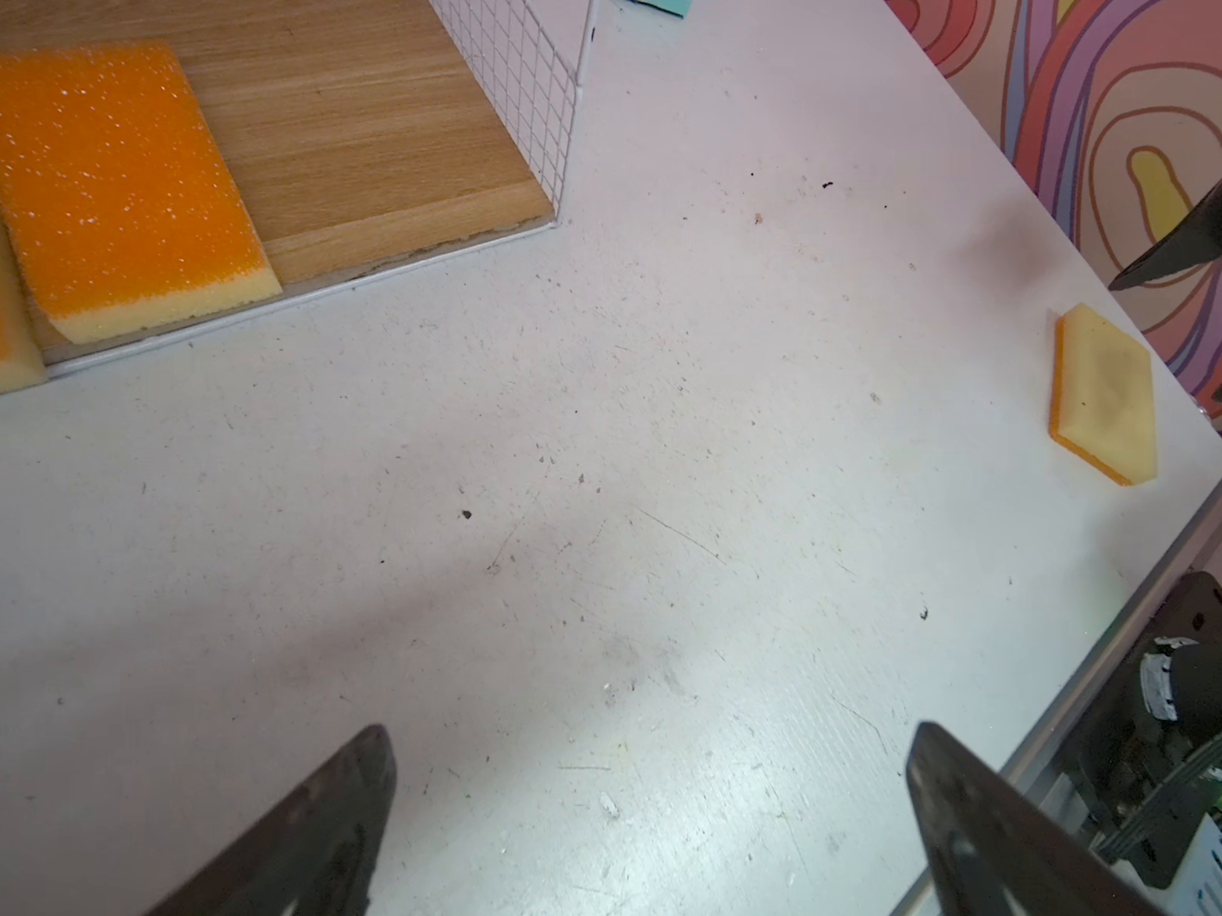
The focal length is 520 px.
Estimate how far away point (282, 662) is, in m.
0.189
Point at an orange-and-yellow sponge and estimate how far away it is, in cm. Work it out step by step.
Pixel: (132, 232)
Opposite edges: (72, 49), (165, 322)
Size in the image = √((165 − 72)² + (322 − 49)²) = 288 px
True size ≈ 11.8 cm
Depth = focal length × true size ÷ size in the image = 520 × 11.8 ÷ 288 = 21.3 cm
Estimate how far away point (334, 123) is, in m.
0.260
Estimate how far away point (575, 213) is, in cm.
30.5
